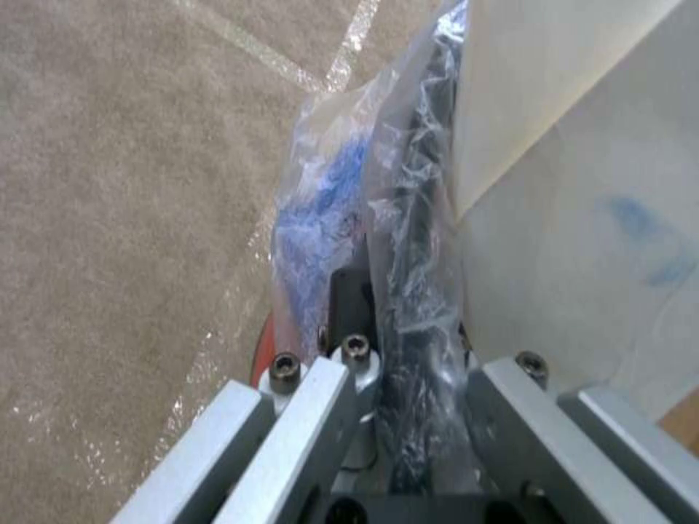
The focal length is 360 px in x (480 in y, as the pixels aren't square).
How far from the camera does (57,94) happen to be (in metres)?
0.50

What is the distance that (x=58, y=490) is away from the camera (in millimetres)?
339

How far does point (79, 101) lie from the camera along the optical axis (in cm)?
51.0

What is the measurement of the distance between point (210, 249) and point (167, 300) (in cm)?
7.5

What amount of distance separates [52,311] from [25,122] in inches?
8.60

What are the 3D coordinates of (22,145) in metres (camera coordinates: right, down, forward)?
(-0.424, -0.112, 0.460)

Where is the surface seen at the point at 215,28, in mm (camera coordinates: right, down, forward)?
(-247, -322, 655)

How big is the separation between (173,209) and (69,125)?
0.17m

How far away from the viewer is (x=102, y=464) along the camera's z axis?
357 mm

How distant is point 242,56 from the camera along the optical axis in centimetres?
64.7

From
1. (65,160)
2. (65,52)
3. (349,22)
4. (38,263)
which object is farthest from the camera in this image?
(349,22)

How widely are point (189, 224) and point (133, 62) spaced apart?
0.25m

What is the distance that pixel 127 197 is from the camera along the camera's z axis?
47.7 cm

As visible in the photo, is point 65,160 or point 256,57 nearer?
point 65,160

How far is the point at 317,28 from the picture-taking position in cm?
74.9

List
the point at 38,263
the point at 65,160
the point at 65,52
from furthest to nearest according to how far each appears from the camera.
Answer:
the point at 65,52 → the point at 65,160 → the point at 38,263

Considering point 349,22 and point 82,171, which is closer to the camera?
point 82,171

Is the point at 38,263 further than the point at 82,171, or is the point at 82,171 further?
the point at 82,171

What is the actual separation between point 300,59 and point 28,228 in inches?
18.75

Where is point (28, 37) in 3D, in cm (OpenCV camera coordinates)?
(-47.5, -24.7, 52.5)

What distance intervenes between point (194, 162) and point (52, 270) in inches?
8.02

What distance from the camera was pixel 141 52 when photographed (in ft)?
1.90

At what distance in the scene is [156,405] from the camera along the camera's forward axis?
0.39 meters
